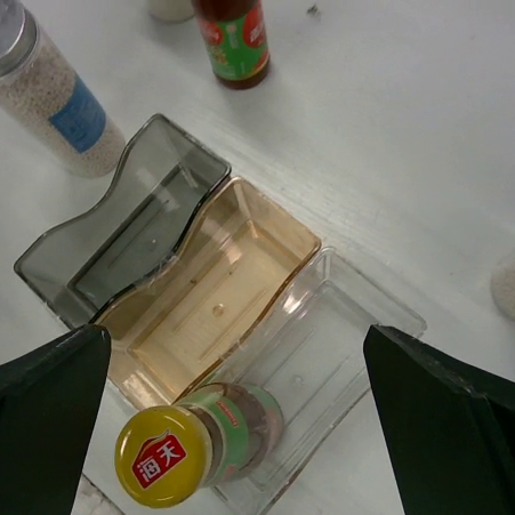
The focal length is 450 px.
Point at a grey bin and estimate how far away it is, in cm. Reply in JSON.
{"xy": [119, 246], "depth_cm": 38.5}
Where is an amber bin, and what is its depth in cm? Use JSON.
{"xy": [216, 286], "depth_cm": 36.1}
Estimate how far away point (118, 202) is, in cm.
36.5
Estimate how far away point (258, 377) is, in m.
0.338
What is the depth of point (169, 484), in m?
0.151
